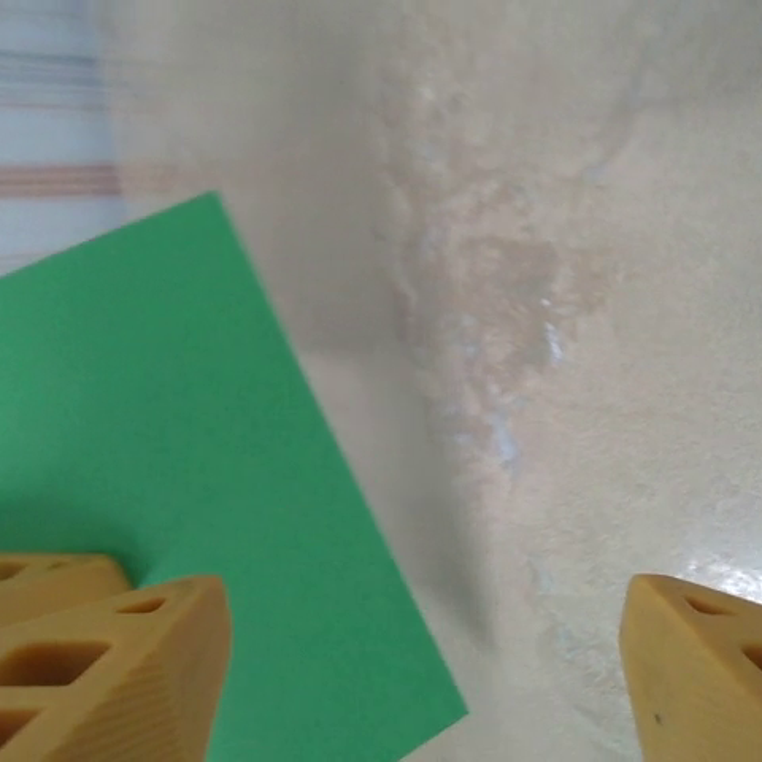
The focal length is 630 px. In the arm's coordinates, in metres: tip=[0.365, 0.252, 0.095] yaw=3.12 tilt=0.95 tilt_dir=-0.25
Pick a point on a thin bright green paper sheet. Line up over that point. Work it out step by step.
Thin bright green paper sheet: pixel (116, 404)
Where the gripper would land: (730, 466)
Offset right in the picture ≈ -0.122 m
Offset up in the picture ≈ 0.002 m
Picture right, in the arm's axes = (cos(yaw), sin(yaw)) = (cos(3.12), sin(3.12)) = (-1.000, 0.022)
Picture up, in the arm's axes = (-sin(yaw), cos(yaw)) = (-0.022, -1.000)
Move = offset right × picture right + offset up × picture up = -0.122 × (-1.000, 0.022) + 0.002 × (-0.022, -1.000) = (0.122, -0.005) m
New position = tip + move = (0.365, 0.252) + (0.122, -0.005) = (0.487, 0.247) m
Distance to move = √(0.122² + (-0.005)²) = 0.122 m
Lined up before the move (within 0.02 m)? 0.122 ≥ 0.02, so no
